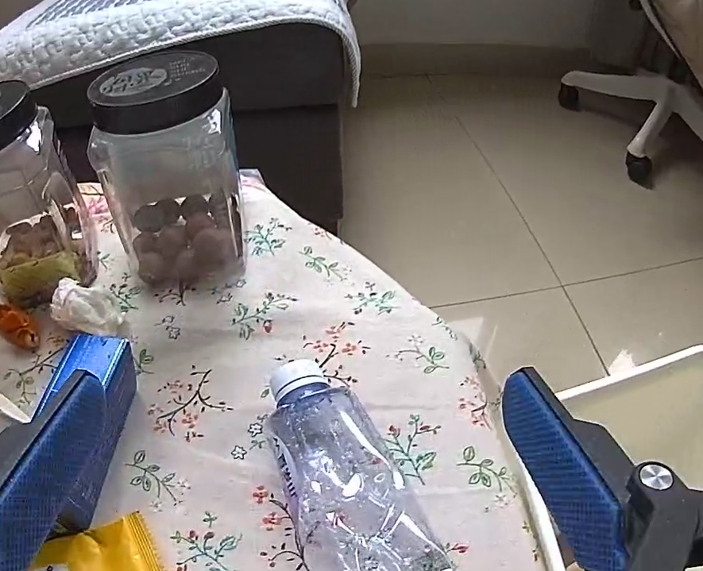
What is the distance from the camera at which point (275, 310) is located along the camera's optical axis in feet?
1.16

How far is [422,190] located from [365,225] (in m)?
0.15

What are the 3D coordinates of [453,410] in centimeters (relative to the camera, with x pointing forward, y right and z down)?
(30.3, 6.6, 8.0)

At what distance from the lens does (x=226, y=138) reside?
308 mm

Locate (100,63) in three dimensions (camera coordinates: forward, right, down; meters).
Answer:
(0.493, -0.302, -0.265)

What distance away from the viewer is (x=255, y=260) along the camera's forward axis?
388 millimetres

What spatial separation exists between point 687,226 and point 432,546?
0.92 metres

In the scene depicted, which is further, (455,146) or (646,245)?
(455,146)

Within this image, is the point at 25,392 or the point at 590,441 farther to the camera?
the point at 25,392

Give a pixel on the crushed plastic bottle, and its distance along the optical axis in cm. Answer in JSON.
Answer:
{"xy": [361, 515], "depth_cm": 22.3}

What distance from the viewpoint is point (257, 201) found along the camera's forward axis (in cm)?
44.0

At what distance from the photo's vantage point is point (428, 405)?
0.30 m

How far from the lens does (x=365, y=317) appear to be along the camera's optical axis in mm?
358

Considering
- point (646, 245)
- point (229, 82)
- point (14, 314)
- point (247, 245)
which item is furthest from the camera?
point (646, 245)

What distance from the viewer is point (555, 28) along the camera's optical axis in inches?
45.99

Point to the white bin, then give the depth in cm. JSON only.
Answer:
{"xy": [697, 435], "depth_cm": 34.4}

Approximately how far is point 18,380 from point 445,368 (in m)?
0.31

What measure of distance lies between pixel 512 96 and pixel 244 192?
953 millimetres

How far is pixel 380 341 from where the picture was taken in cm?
34.0
